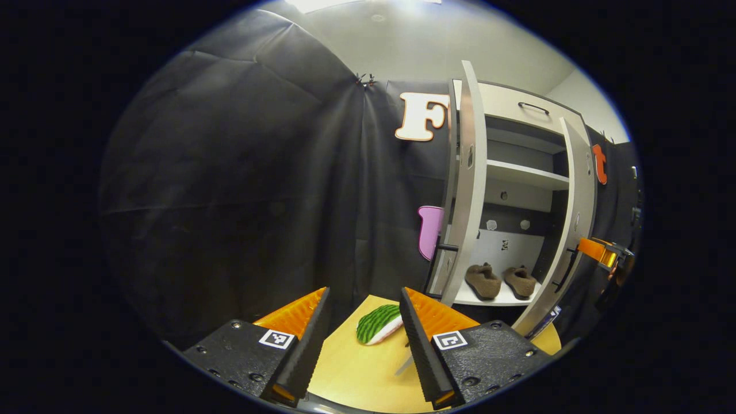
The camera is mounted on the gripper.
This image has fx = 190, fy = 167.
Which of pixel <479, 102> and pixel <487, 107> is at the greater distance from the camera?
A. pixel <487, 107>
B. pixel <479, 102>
A
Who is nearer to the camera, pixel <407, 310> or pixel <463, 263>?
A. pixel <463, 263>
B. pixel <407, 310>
B
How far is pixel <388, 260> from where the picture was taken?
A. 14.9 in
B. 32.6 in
B
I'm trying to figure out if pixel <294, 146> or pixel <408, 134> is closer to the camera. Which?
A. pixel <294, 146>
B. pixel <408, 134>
A
